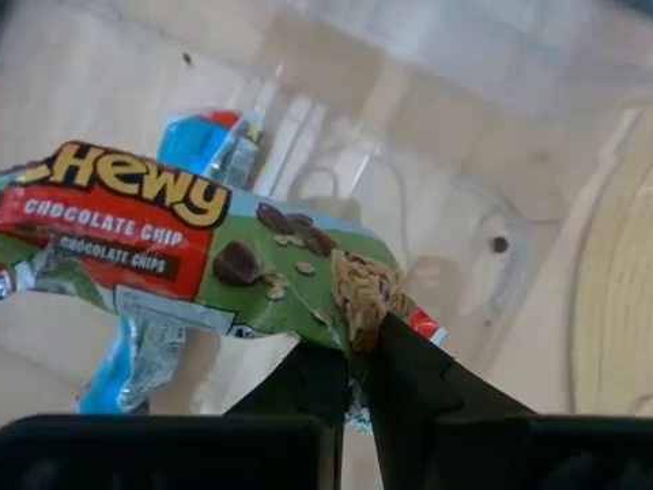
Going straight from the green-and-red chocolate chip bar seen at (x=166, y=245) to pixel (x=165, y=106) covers 122 mm.
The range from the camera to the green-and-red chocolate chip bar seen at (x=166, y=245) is 73 mm.
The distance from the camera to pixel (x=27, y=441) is 35 mm.
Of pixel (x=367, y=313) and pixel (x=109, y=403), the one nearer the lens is pixel (x=367, y=313).
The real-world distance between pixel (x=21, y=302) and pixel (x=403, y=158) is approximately 165 mm.
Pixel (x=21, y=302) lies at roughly 174 mm from the camera.
